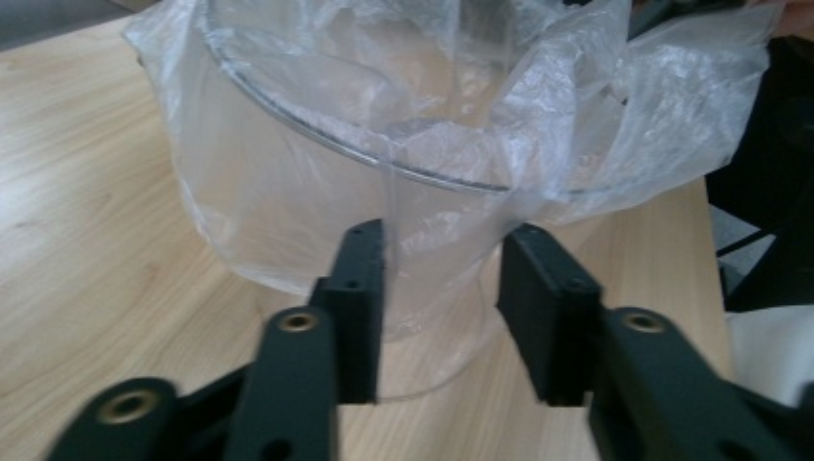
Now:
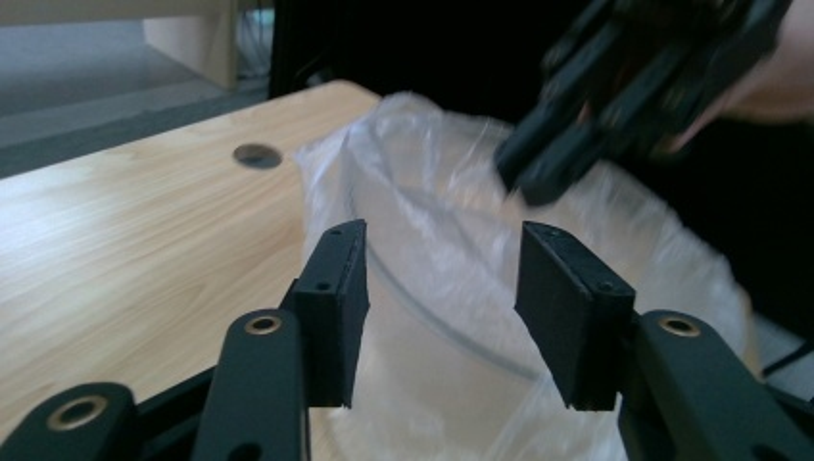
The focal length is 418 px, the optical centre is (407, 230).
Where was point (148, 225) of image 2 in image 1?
[36, 138]
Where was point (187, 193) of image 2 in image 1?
[83, 102]
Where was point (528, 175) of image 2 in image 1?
moved
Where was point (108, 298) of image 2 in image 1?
out of view
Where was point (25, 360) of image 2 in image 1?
out of view
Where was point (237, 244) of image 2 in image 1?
[147, 152]
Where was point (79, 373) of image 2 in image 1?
out of view
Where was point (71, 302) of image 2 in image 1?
out of view
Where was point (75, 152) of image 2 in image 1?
out of view
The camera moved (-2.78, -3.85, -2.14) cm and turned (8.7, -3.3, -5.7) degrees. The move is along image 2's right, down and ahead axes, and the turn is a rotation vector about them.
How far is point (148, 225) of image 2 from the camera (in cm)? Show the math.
Match in image 1: (36, 138)
Lens distortion: small
Corrected for the turn = (36, 138) rotated by (-8.7, 3.3, 5.7) degrees = (93, 173)
Parallax in x = 93 - 148 = -55 px
Pixels from centre = 93 - 407 = -314 px
Depth = (focal length * move right - pixels from centre * move ahead) / parallax = (418 * (-2.78) - (-314) * (-2.14)) / (-55) = (-1162.04 - 671.96) / (-55) = -1834 / (-55) = 33.3 cm
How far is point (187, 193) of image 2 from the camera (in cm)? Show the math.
Match in image 1: (83, 102)
Lens distortion: small
Corrected for the turn = (83, 102) rotated by (-8.7, 3.3, 5.7) degrees = (141, 145)
Parallax in y = 145 - 193 = -48 px
Pixels from centre = 145 - 230 = -85 px
Depth = (focal length * move down - pixels from centre * move ahead) / parallax = (418 * (-3.85) - (-85) * (-2.14)) / (-48) = (-1609.3 - 181.9) / (-48) = -1791.2 / (-48) = 37.3 cm
